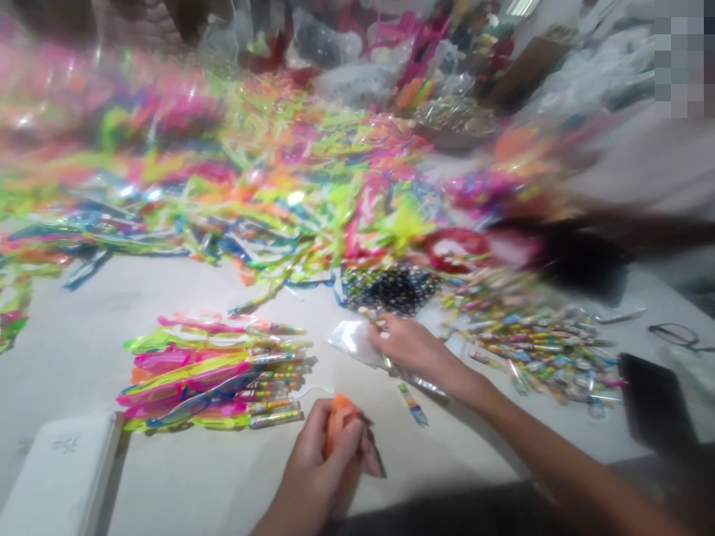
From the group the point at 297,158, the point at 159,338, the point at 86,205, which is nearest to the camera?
the point at 159,338

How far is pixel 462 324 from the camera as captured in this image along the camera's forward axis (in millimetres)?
433

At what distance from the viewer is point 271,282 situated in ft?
1.28

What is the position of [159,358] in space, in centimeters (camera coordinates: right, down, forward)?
(-24.5, 15.0, 25.8)

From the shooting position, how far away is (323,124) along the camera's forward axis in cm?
93.8

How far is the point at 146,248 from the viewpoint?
1.232 feet

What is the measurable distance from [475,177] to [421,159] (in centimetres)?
17.7

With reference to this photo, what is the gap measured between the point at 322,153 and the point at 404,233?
478 millimetres

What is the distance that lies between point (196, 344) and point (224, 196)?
1.355ft

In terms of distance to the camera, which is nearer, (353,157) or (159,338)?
(159,338)

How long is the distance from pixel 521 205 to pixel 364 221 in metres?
0.47

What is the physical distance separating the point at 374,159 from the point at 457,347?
66.6 cm

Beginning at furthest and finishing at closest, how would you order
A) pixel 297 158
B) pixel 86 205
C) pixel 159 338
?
pixel 297 158
pixel 86 205
pixel 159 338

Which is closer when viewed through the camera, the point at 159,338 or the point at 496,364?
the point at 159,338

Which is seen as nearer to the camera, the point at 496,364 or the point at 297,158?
the point at 496,364

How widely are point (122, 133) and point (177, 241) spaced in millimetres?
478

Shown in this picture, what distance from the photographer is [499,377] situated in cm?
38.9

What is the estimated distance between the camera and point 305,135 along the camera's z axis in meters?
0.85

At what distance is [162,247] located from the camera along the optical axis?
38.6 cm

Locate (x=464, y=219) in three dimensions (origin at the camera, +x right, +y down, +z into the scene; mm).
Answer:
(278, -170, 677)

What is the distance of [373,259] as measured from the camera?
48.1 centimetres

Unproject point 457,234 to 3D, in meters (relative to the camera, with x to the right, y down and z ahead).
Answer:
(0.232, -0.105, 0.597)

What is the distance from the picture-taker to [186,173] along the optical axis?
51.1 cm
